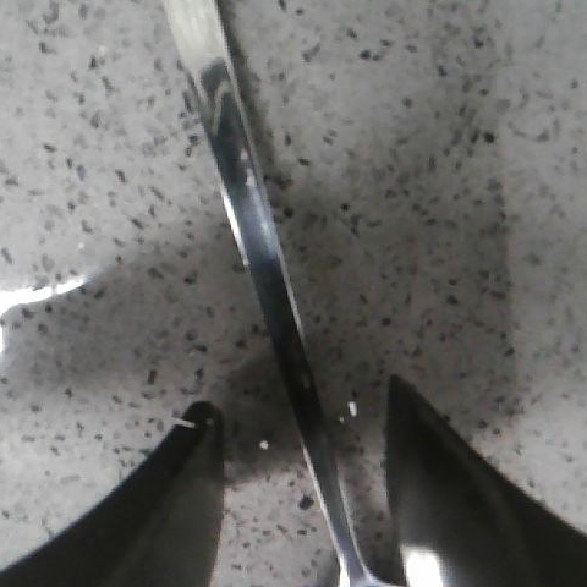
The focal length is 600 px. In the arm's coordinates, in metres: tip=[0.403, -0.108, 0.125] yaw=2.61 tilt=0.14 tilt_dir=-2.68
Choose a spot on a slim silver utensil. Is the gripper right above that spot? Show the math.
Slim silver utensil: pixel (196, 23)
Where the gripper would land: (307, 415)
Offset right in the image ≈ -0.018 m
Offset up in the image ≈ 0.078 m
Image right, in the arm's axes = (cos(yaw), sin(yaw)) = (cos(2.61), sin(2.61)) = (-0.862, 0.507)
Image up, in the arm's axes = (-sin(yaw), cos(yaw)) = (-0.507, -0.862)
Move = offset right · image right + offset up · image up = -0.018 · (-0.862, 0.507) + 0.078 · (-0.507, -0.862) = (-0.024, -0.076) m
New position = tip + move = (0.403, -0.108) + (-0.024, -0.076) = (0.379, -0.184) m
Distance to move = √((-0.024)² + (-0.076)²) = 0.080 m
Lined up (within 0.02 m)? 0.080 ≥ 0.02, so no
